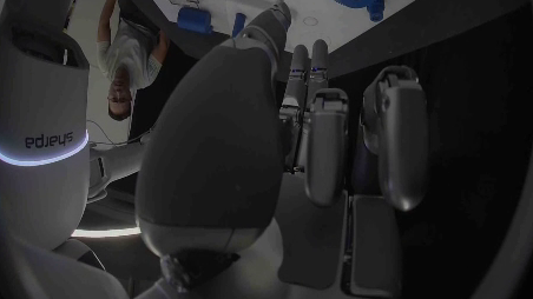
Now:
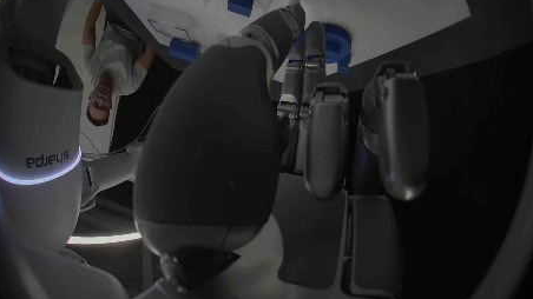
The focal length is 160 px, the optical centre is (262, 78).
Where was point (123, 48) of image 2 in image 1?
[138, 43]
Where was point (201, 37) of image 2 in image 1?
[210, 1]
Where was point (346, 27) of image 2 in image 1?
out of view
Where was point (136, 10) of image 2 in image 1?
out of view
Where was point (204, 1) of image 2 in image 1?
out of view
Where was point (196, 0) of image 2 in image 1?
out of view
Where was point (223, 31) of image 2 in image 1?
out of view
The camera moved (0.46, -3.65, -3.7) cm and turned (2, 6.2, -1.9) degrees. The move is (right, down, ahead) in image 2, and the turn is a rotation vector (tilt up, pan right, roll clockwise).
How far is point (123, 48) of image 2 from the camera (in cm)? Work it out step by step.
Match in image 1: (138, 43)
Lens distortion: too large to triangulate
Estimated depth ≈ 86.8 cm
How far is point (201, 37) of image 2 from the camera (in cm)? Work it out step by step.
Match in image 1: (210, 1)
Lens distortion: too large to triangulate
Estimated depth ≈ 26.6 cm
